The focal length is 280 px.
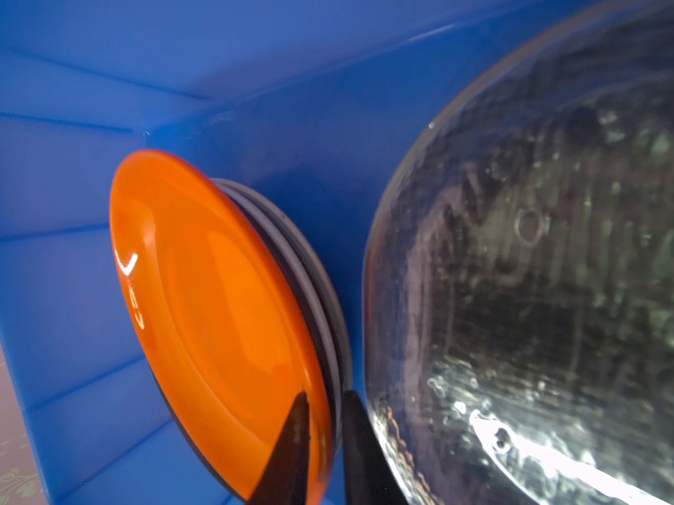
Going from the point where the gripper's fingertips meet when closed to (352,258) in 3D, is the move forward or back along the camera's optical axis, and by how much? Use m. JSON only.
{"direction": "forward", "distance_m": 0.032}

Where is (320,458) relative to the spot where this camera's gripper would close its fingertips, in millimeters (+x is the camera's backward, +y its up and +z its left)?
(-1, -16, 1)

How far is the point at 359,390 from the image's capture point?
0.451 ft

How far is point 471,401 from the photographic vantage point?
9.3 cm

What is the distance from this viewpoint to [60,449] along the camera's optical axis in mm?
171

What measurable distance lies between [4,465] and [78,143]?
0.594 metres

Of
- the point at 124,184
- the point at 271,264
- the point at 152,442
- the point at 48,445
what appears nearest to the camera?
the point at 271,264

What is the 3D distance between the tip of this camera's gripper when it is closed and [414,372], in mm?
32

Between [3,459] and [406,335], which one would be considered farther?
[3,459]

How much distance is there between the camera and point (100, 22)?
7.2 centimetres

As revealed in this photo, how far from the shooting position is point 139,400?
0.680 feet

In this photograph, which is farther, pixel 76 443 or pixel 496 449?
pixel 76 443

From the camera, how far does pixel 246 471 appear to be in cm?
14.6

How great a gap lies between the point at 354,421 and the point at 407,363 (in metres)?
0.025

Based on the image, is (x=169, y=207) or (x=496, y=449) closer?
(x=496, y=449)

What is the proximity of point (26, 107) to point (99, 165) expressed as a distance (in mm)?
48

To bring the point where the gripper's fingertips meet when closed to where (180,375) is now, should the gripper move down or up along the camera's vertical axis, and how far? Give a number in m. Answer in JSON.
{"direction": "down", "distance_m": 0.022}

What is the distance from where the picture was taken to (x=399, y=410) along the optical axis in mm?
99

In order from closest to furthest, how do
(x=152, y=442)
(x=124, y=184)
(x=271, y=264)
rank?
1. (x=271, y=264)
2. (x=124, y=184)
3. (x=152, y=442)

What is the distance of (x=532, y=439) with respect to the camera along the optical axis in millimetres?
86

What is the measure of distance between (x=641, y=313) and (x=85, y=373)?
26.9 cm

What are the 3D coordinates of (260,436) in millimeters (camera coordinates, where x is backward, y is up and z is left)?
(-150, -91, 41)

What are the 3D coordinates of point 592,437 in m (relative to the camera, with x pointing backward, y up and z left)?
(-0.080, -0.046, -0.067)

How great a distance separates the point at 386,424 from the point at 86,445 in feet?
0.696

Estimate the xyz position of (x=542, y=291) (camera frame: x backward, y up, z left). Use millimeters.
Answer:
(-77, -9, -53)

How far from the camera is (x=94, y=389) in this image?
18.5 cm

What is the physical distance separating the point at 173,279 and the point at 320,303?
105 mm
